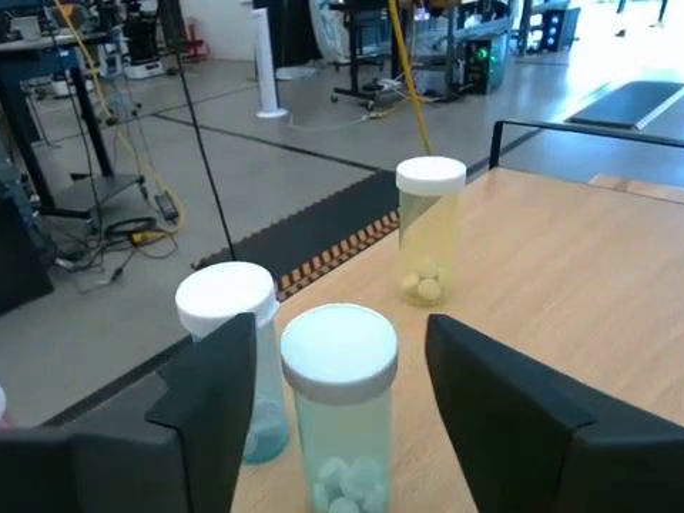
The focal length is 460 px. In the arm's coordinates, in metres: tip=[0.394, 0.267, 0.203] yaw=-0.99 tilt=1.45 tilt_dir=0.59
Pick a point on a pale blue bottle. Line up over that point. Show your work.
Pale blue bottle: pixel (338, 406)
Where the gripper would land: (338, 341)
Offset right in the picture ≈ -0.002 m
Offset up in the picture ≈ -0.018 m
Picture right, in the arm's axes = (cos(yaw), sin(yaw)) = (cos(-0.99), sin(-0.99)) = (0.549, -0.836)
Picture up, in the arm's axes = (-sin(yaw), cos(yaw)) = (0.836, 0.549)
Move = offset right × picture right + offset up × picture up = -0.002 × (0.549, -0.836) + (-0.018) × (0.836, 0.549) = (-0.016, -0.008) m
Goal = tip + move = (0.394, 0.267) + (-0.016, -0.008) = (0.378, 0.259) m
Distance to move = √((-0.016)² + (-0.008)²) = 0.018 m
Lined up before the move (within 0.02 m)? 0.018 < 0.02, so yes
